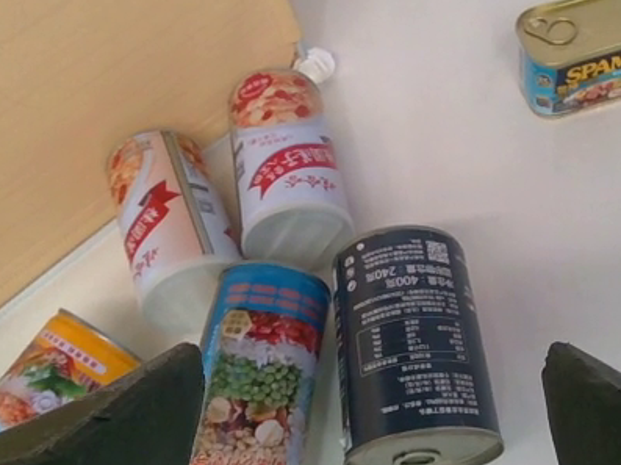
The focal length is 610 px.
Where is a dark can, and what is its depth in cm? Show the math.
Pixel: (413, 374)
Edges: (340, 359), (480, 345)
Apparent size = sqrt((480 - 340)**2 + (359 - 345)**2) = 141 px
Physical size ~ 6.5 cm
Distance from the camera = focal length * physical size / apparent size = 610 * 6.5 / 141 = 28.1 cm
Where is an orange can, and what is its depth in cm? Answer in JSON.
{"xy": [69, 359], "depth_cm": 31.6}
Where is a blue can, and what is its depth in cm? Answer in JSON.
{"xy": [265, 331], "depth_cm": 30.3}
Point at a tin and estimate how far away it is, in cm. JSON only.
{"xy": [601, 46], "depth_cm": 37.0}
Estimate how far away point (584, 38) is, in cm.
37.5
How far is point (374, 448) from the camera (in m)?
0.261
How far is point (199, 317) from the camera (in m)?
0.362
